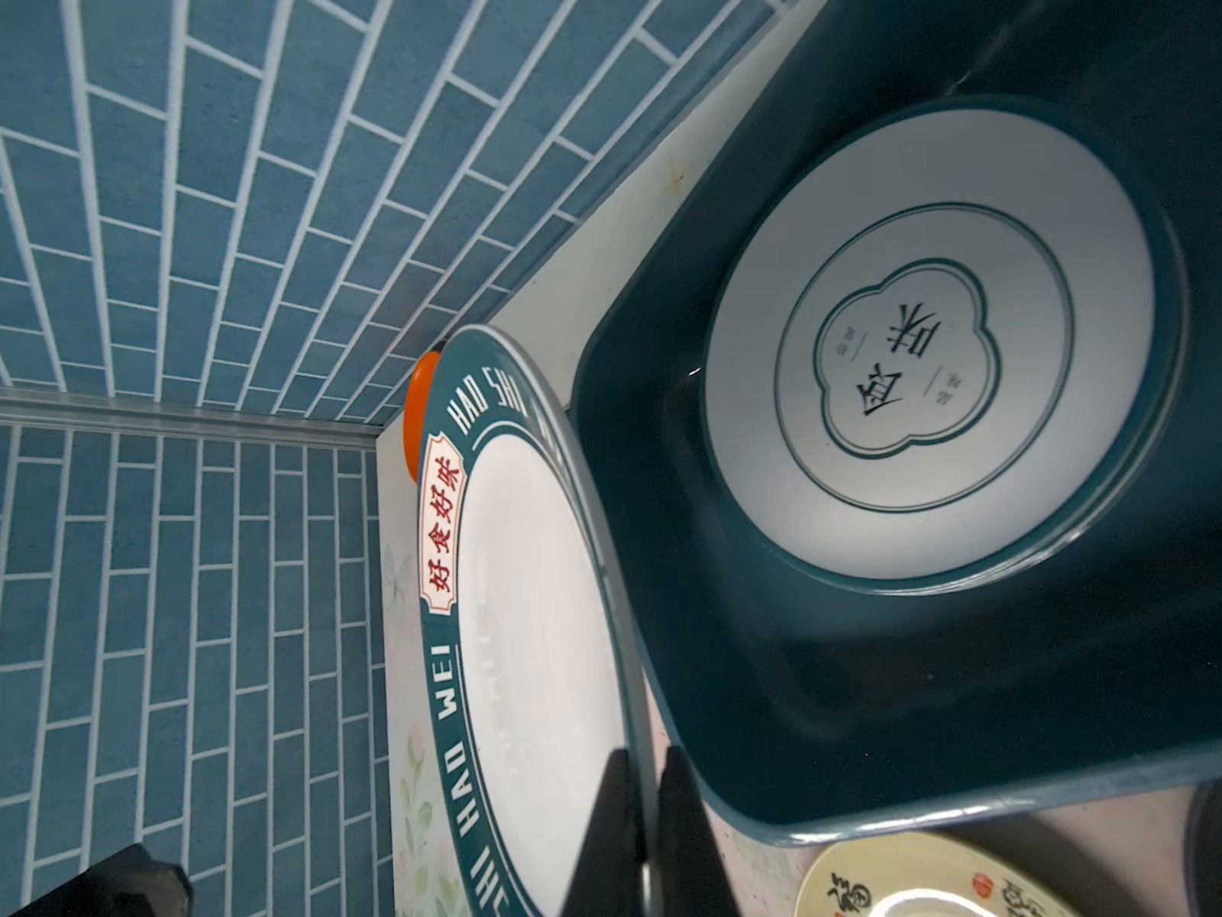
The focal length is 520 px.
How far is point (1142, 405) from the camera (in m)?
0.153
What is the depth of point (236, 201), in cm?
40.0
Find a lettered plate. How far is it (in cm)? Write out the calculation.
Location: (947, 345)
Edges: (784, 196), (1108, 505)
Apparent span = sqrt((1108 - 784)^2 + (505 - 196)^2) = 448 px
Real span ≈ 17.6 cm
Distance = focal length * real span / apparent span = 520 * 17.6 / 448 = 20.4 cm
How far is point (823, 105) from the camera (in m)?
0.223
